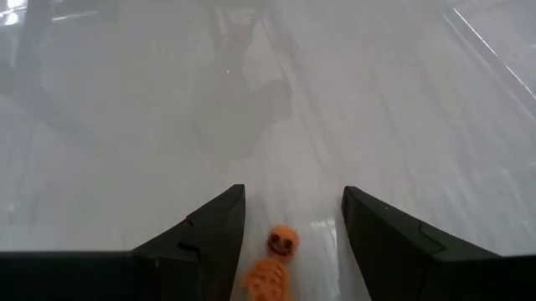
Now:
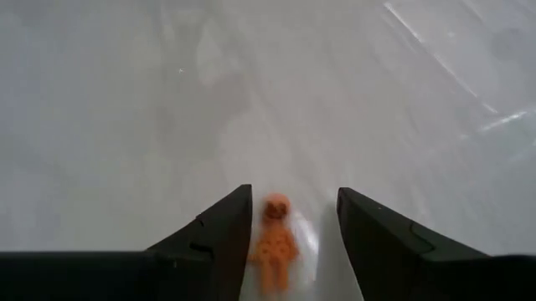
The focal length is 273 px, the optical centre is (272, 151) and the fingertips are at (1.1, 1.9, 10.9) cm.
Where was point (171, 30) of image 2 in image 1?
[225, 32]
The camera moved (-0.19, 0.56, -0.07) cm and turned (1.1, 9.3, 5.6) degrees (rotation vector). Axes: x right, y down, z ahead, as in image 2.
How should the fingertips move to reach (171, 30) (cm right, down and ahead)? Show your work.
Match in image 1: (225, 32)
Lens distortion: small
Corrected for the turn = (225, 32) rotated by (-1.1, -9.3, -5.6) degrees = (166, 40)
Parallax in y = 40 - 30 = 10 px
Pixels from centre = 40 - 151 = -111 px
Depth = (focal length * move down - pixels from centre * move ahead) / parallax = (273 * 0.56 - (-111) * (-0.07)) / 10 = (152.88 - 7.77) / 10 = 145.11 / 10 = 14.5 cm
Right of the camera = (x - centre x) * depth / focal length = (171 - 272) * 14.5 / 273 = -5.4 cm
Down from the camera = (y - centre y) * depth / focal length = (30 - 151) * 14.5 / 273 = -6.4 cm
Offset = (right, down, depth) - fingertips = (-5.4, -6.4, 14.5) - (1.1, 1.9, 10.9) = (-6.5, -8.3, 3.6) cm
If I closed now, would that point be between the fingertips? no
